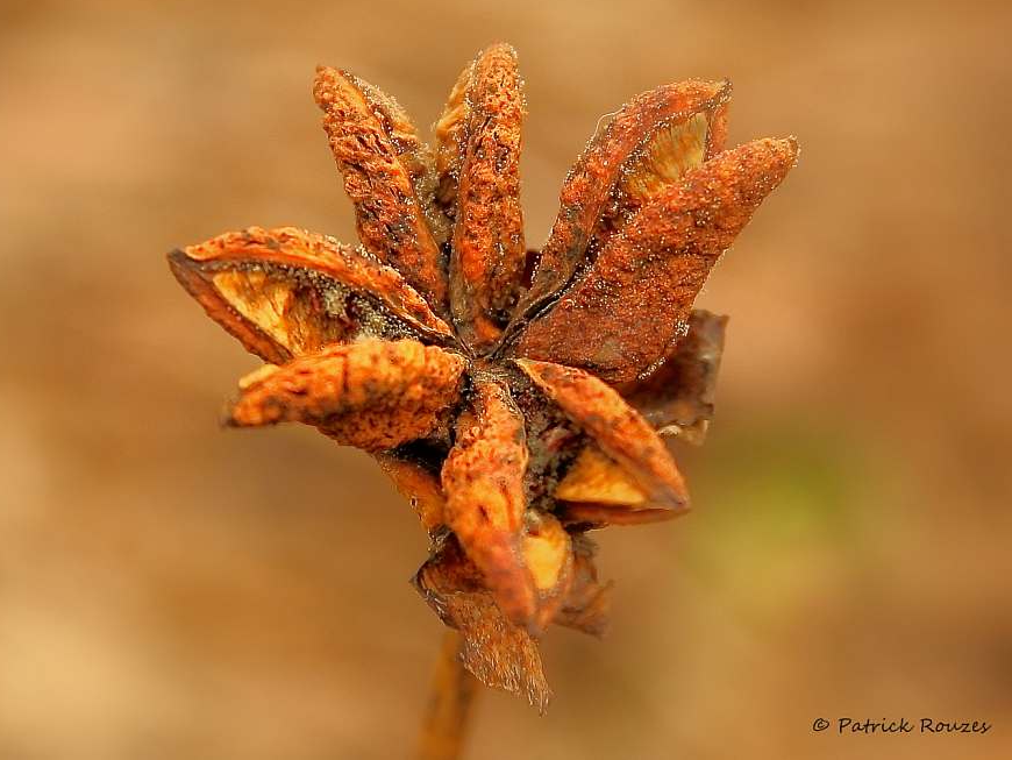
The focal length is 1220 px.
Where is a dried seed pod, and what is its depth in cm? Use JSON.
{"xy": [503, 335], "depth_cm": 4.5}
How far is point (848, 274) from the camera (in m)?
0.07
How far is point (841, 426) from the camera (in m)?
0.07
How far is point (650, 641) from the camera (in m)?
0.06
